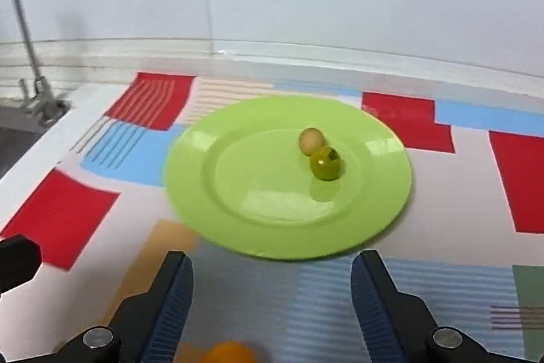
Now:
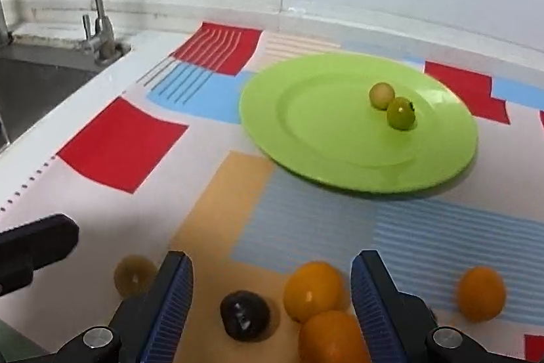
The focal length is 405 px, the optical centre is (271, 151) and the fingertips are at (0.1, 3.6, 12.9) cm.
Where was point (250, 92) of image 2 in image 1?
[176, 154]
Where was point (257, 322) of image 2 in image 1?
out of view
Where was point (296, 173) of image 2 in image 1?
[218, 243]
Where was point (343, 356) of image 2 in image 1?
out of view
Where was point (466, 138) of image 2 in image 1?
[399, 182]
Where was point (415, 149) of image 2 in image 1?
[343, 201]
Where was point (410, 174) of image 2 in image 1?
[337, 231]
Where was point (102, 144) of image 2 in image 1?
[40, 218]
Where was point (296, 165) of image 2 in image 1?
[218, 235]
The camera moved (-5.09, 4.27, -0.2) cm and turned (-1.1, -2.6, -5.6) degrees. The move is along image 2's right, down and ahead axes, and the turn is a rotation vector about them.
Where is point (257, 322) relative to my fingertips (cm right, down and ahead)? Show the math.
Same point in image 1: out of view, so can't triangulate
Estimated depth ≈ 19.7 cm
Right of the camera ≈ -0.7 cm
Down from the camera ≈ 8.9 cm
Offset = (right, down, depth) − fingertips = (-0.7, 8.9, 19.7) − (0.1, 3.6, 12.9) = (-0.8, 5.3, 6.8) cm
Would closing now pinch that exact spot? no
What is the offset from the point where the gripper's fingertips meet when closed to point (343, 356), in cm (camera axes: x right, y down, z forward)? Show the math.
Same point in image 1: out of view, so can't triangulate
Estimated depth ≈ 16.7 cm
Right of the camera ≈ 3.3 cm
Down from the camera ≈ 9.4 cm
Offset = (right, down, depth) − fingertips = (3.3, 9.4, 16.7) − (0.1, 3.6, 12.9) = (3.2, 5.8, 3.8) cm
Would closing now pinch that exact spot? no
